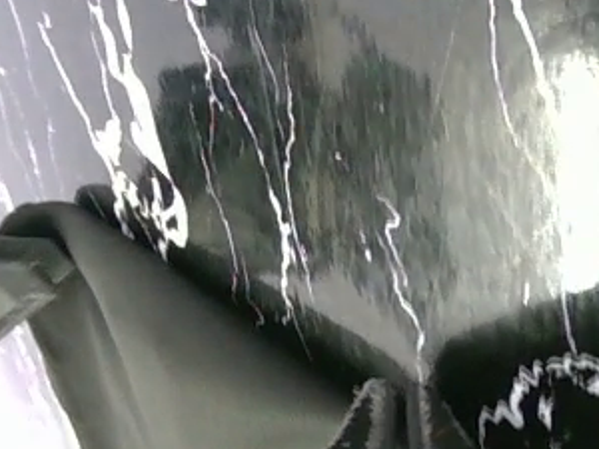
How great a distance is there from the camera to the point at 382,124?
0.440 ft

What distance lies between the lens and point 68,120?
0.898ft

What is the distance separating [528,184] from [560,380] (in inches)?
1.24

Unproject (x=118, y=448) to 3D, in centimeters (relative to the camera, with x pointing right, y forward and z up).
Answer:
(-6.7, 29.8, -8.4)

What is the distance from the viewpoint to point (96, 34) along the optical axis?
0.746ft

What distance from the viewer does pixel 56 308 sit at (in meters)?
0.303

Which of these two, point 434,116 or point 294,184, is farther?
point 294,184

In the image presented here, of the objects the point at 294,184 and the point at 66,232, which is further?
the point at 66,232

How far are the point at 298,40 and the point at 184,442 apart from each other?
129mm

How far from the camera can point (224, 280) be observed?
0.212 metres

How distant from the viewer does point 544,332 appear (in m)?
0.116

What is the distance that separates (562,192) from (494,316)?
0.093ft

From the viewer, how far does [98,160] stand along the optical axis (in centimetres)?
26.3

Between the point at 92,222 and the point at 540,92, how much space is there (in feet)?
0.654

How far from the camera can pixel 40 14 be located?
0.261m

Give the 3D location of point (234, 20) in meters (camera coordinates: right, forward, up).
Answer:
(-0.012, 0.164, 0.040)

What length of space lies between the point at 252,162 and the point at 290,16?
40 mm

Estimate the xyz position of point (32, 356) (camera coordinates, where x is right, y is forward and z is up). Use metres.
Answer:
(-0.160, 0.494, -0.081)

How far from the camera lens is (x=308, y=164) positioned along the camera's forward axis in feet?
0.519

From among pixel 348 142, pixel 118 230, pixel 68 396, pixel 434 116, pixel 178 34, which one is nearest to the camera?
pixel 434 116

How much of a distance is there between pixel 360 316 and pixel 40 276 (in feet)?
0.504

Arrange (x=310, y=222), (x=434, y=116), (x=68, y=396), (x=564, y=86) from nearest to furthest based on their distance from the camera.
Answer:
1. (x=564, y=86)
2. (x=434, y=116)
3. (x=310, y=222)
4. (x=68, y=396)

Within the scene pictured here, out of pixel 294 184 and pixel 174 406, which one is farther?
pixel 174 406
